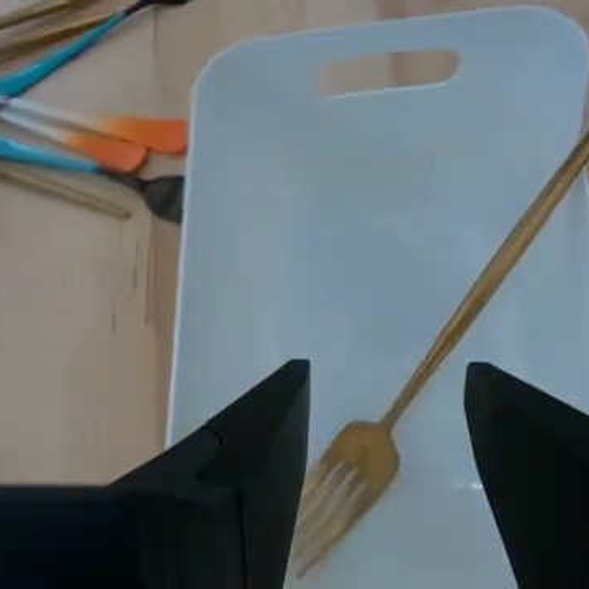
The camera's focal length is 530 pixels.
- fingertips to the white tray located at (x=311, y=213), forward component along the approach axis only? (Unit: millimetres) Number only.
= 164
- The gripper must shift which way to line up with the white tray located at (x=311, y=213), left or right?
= left
